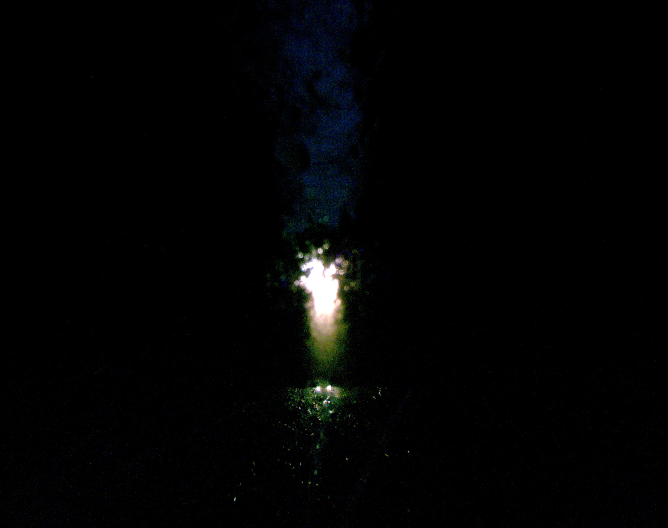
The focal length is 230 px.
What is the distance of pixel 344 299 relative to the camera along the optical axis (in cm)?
1092

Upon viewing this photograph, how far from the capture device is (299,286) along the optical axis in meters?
17.8

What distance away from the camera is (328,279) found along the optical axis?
1057 inches

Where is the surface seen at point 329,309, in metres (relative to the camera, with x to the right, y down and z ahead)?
(-0.22, 1.59, 8.73)

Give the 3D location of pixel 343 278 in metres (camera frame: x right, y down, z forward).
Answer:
(0.97, 1.31, 26.31)

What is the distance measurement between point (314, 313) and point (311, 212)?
1122 centimetres

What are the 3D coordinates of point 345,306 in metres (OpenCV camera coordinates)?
(0.40, 1.55, 9.13)

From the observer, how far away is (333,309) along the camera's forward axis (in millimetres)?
8742

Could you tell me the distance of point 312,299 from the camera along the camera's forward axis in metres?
11.6

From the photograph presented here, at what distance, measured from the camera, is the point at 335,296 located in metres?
12.0

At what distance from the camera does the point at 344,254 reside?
245 feet

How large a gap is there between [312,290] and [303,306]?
5.67 metres

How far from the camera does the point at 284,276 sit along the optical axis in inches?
663

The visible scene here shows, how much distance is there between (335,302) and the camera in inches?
404
